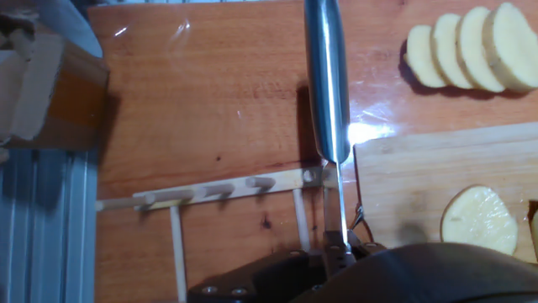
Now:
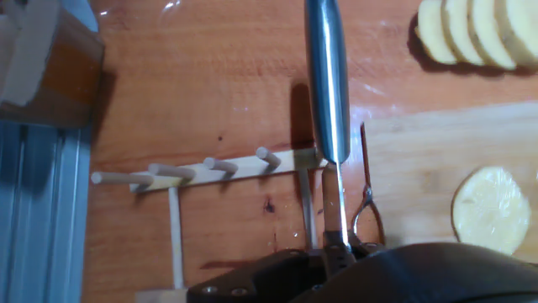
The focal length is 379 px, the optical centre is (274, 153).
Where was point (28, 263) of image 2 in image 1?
[41, 277]
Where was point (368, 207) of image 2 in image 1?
[361, 224]
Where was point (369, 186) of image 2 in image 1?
[361, 204]
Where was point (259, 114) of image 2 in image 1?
[255, 135]
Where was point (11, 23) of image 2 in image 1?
[20, 58]
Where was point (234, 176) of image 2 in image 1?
[231, 195]
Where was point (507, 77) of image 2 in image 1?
[497, 99]
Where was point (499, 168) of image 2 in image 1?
[487, 188]
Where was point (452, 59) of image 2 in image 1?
[440, 83]
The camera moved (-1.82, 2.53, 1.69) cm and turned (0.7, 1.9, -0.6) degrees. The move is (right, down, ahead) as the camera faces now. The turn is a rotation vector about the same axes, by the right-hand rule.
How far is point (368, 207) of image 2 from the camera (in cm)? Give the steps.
Match in image 1: (361, 224)
Lens distortion: small
With the camera's turn undone = (361, 224) rotated by (-0.7, -1.9, 0.6) degrees = (347, 229)
Disparity in y = 229 - 207 = 22 px
Pixels from centre = 229 - 153 = 76 px
Depth = (focal length · move down - pixels from centre · move ahead) / disparity = (379 · 2.53 - 76 · 1.69) / 22 = (958.87 - 128.44) / 22 = 830.43 / 22 = 37.7 cm
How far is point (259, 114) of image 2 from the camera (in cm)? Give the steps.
Match in image 1: (255, 135)
Lens distortion: small
With the camera's turn undone = (255, 135) rotated by (-0.7, -1.9, 0.6) degrees = (243, 139)
Disparity in y = 139 - 114 = 25 px
Pixels from centre = 139 - 153 = -14 px
Depth = (focal length · move down - pixels from centre · move ahead) / disparity = (379 · 2.53 - (-14) · 1.69) / 25 = (958.87 - (-23.66)) / 25 = 982.53 / 25 = 39.3 cm
